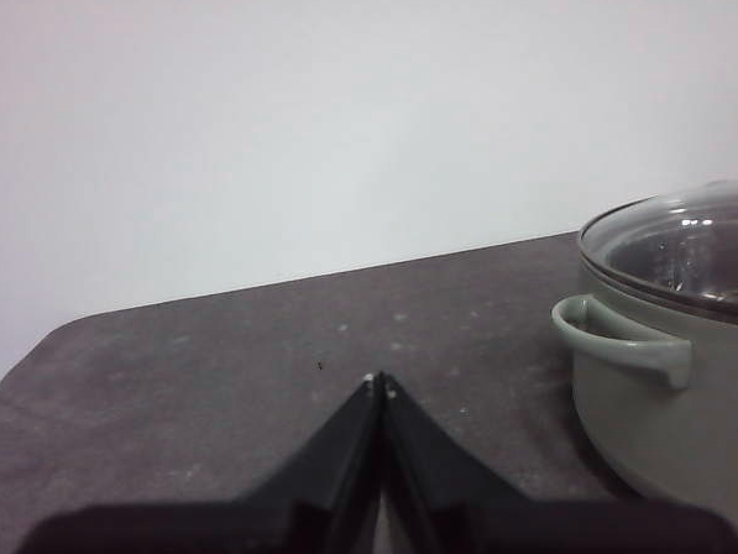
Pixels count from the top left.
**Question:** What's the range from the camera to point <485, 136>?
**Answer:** 0.787 metres

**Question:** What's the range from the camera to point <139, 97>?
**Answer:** 0.717 metres

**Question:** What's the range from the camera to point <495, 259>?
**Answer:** 0.777 metres

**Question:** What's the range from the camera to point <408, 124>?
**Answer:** 0.768 metres

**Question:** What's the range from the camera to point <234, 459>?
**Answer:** 0.421 metres

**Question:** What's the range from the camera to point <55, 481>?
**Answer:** 0.428 metres

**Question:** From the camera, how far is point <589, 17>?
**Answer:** 0.745 metres

